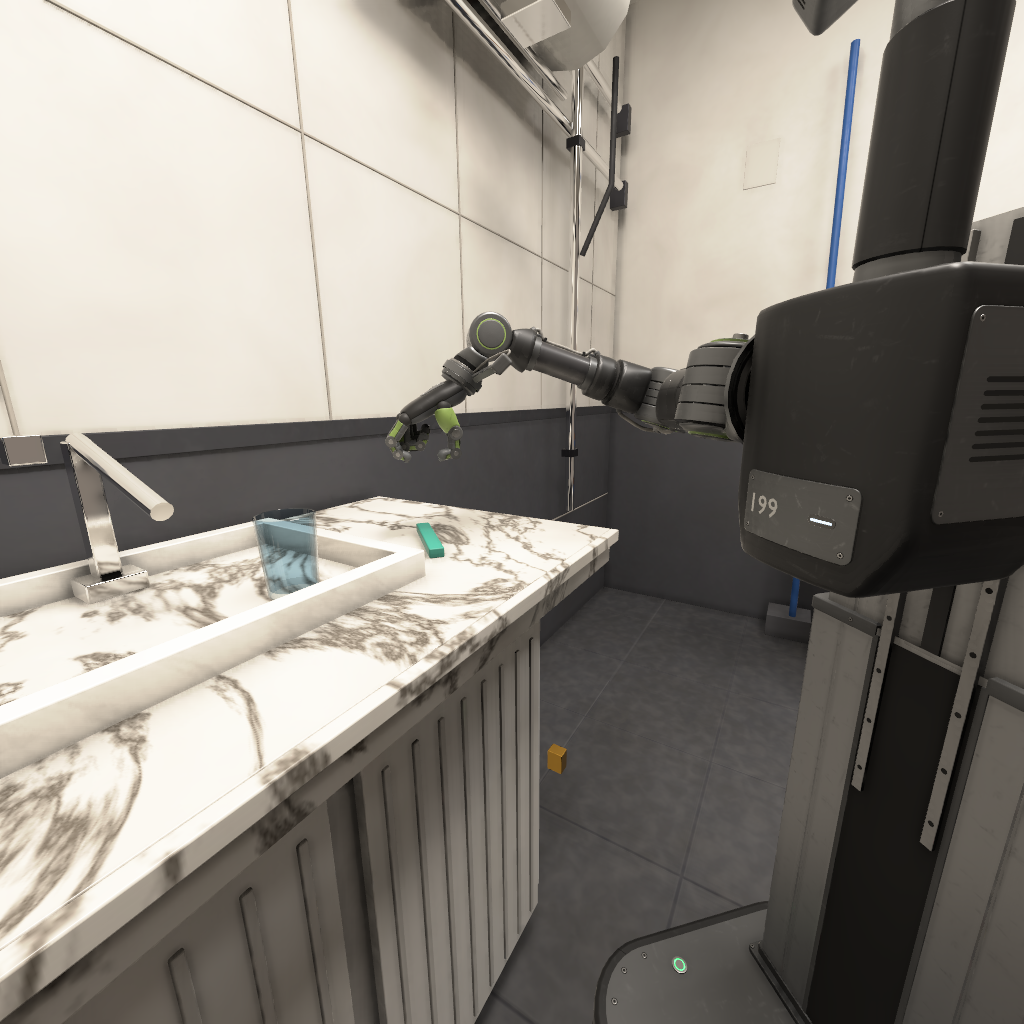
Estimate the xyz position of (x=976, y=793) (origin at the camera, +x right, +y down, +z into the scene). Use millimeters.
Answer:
(412, 250, 412)

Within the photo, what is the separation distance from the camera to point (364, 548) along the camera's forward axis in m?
0.617

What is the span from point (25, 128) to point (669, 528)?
2.387 meters

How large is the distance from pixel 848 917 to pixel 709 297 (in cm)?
217.8

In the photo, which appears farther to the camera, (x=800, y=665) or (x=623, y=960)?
(x=800, y=665)

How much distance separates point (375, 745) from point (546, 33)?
1.430 meters

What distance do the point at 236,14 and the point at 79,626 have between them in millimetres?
969

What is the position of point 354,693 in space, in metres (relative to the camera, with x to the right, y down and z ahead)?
(-0.123, 0.141, 0.362)

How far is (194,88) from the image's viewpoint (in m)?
0.719

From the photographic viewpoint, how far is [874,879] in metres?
0.511

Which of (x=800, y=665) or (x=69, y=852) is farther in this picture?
(x=800, y=665)

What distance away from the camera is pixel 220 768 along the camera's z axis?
29.0 cm

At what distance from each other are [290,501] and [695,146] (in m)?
2.260

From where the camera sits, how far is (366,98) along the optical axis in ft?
3.215

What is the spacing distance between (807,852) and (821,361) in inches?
24.77

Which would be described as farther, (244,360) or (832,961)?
(244,360)

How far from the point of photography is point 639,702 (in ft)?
5.452

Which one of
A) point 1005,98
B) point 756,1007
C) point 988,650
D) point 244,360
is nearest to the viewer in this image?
point 988,650

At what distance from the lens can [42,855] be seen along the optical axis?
0.771 feet

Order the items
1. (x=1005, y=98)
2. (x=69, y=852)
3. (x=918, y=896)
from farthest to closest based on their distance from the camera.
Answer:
1. (x=1005, y=98)
2. (x=918, y=896)
3. (x=69, y=852)

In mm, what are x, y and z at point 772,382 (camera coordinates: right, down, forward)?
(212, -105, 378)

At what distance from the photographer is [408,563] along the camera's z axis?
571mm

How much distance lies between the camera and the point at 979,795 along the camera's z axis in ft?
1.344
